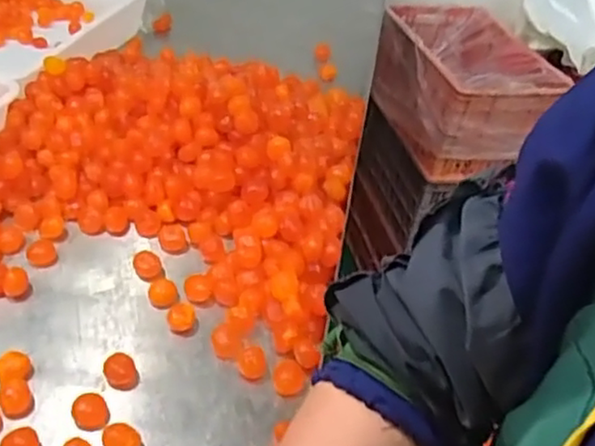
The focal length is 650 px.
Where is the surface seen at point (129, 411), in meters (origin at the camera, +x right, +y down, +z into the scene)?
(-0.153, 0.169, 0.599)

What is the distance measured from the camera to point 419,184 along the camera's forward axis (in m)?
1.647

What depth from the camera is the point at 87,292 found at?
2.274 ft

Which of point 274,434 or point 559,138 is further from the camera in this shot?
point 274,434

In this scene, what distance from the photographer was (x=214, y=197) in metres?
0.781

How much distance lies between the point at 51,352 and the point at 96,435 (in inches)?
4.07

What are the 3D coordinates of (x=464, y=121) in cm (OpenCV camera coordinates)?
(35.1, -21.7, 139.6)

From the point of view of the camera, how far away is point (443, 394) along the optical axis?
378 millimetres

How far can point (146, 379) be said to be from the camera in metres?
0.624

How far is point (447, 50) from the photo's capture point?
174.8 centimetres

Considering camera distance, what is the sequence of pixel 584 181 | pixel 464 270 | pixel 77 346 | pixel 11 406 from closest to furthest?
pixel 584 181 → pixel 464 270 → pixel 11 406 → pixel 77 346

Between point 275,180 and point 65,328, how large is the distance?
29.6 cm

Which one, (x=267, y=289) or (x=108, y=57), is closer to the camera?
(x=267, y=289)

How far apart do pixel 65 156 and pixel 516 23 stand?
1.322 meters

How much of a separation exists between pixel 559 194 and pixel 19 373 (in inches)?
19.44

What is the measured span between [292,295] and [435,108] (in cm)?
87.6

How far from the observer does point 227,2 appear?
4.563ft

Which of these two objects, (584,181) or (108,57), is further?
(108,57)

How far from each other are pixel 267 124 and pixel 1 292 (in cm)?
40.3

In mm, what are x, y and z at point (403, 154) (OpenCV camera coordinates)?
(266, -177, 1664)

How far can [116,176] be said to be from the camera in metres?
0.762

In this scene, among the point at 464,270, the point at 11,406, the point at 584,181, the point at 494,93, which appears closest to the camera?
the point at 584,181

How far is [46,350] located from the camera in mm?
635
